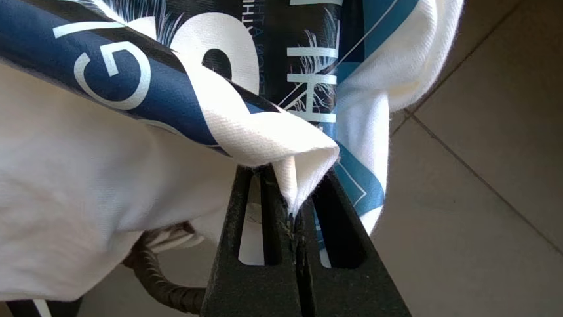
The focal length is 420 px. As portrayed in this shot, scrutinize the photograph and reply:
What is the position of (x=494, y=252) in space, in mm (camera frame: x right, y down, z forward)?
(348, 154, 736)

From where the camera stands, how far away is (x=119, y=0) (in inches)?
4.71

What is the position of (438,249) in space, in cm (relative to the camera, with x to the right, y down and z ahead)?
(25.1, 14.6, 71.9)

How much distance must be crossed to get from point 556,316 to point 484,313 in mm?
135

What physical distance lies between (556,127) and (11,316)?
0.729m

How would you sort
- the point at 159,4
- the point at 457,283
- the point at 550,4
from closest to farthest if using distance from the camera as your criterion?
the point at 159,4, the point at 550,4, the point at 457,283

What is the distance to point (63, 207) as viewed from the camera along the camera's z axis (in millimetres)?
136

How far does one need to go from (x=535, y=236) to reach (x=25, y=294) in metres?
0.770

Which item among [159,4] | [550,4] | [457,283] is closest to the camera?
[159,4]

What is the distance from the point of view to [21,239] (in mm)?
147

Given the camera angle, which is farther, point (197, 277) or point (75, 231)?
point (197, 277)

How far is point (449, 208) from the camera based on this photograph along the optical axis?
27.17 inches

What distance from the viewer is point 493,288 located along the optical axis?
769mm

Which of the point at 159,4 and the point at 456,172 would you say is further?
the point at 456,172

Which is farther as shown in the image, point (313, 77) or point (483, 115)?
point (483, 115)

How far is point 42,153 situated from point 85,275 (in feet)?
0.171

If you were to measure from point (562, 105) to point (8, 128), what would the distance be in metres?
0.708

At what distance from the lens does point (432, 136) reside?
63.6cm

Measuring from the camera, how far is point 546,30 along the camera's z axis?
59.3 centimetres

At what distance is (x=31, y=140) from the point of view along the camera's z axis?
13.0 cm

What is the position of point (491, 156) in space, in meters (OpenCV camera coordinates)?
(0.308, -0.003, 0.661)

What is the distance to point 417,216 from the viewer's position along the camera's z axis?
27.12 inches

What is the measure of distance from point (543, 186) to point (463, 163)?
5.57 inches
